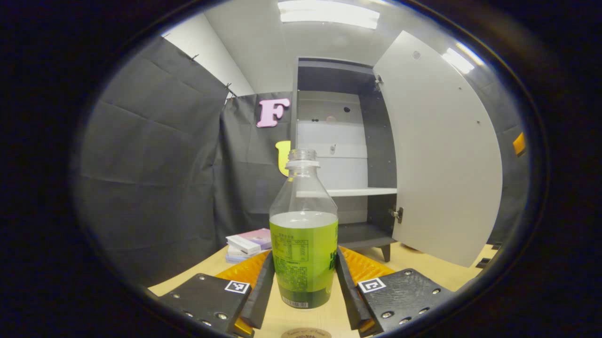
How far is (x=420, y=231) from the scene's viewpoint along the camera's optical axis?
11.38 inches

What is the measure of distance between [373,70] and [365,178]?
0.645m

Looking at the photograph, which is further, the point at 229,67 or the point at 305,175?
the point at 229,67

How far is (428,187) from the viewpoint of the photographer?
29.4 centimetres

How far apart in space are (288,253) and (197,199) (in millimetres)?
1031

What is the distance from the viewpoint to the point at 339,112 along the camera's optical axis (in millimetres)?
772

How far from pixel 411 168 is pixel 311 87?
0.698 m

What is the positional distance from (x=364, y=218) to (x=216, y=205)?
1.025 meters

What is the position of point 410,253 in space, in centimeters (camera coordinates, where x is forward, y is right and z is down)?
(43.8, 50.1, 43.4)

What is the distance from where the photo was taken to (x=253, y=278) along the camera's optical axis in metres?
0.080

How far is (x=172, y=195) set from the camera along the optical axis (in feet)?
2.113

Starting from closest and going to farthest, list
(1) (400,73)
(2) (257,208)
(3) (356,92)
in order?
(1) (400,73), (3) (356,92), (2) (257,208)

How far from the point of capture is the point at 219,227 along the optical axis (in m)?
0.965

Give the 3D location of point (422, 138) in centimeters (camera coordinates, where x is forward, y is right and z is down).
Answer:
(31.6, 35.0, -10.2)

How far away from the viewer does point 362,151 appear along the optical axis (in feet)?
2.454

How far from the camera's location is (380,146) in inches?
23.11

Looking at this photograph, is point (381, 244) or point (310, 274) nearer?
point (310, 274)

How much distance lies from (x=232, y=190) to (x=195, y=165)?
13.71 inches

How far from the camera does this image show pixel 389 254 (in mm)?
403

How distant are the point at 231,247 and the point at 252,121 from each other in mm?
1092

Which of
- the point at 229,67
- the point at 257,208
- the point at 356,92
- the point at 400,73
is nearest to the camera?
the point at 400,73

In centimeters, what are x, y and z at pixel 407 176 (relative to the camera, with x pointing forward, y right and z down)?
(39.5, 34.2, 2.3)

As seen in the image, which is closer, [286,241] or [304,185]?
[286,241]
